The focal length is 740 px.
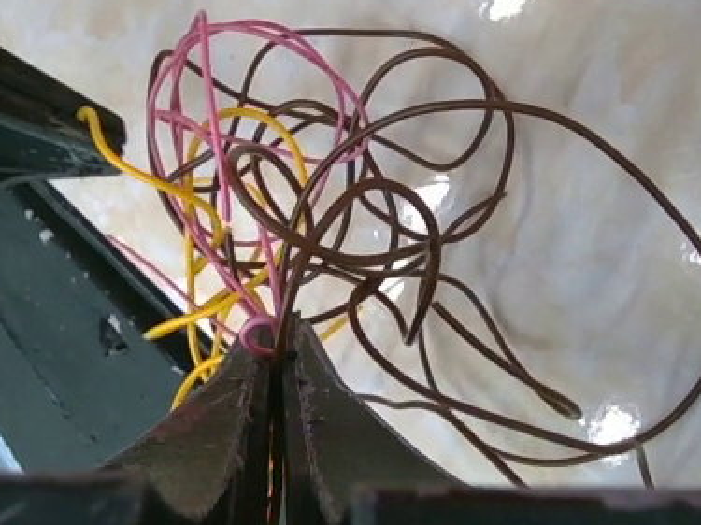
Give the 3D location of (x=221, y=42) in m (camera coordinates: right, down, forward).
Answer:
(-0.045, -0.076, 0.247)

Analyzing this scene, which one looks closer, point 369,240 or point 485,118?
point 485,118

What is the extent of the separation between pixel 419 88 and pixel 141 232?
137 millimetres

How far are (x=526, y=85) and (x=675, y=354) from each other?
0.234 ft

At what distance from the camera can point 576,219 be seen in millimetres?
177

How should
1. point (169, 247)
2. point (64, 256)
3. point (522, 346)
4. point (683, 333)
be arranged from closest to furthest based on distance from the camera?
point (683, 333) → point (522, 346) → point (169, 247) → point (64, 256)

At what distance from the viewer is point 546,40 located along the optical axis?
0.580ft

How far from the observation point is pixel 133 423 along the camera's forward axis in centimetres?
29.2

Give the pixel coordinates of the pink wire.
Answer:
[212, 101]

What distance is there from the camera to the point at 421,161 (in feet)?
0.662

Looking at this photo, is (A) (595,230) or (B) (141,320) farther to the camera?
(B) (141,320)

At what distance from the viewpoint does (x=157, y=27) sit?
269 mm

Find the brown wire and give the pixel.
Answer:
(599, 191)

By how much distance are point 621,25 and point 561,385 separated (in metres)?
0.085

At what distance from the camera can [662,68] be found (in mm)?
162

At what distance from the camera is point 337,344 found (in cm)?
22.7

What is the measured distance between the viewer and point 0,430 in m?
0.360

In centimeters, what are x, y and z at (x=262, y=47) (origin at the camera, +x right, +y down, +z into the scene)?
(-2.9, -7.0, 23.3)

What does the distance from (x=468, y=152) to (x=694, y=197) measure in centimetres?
5.6
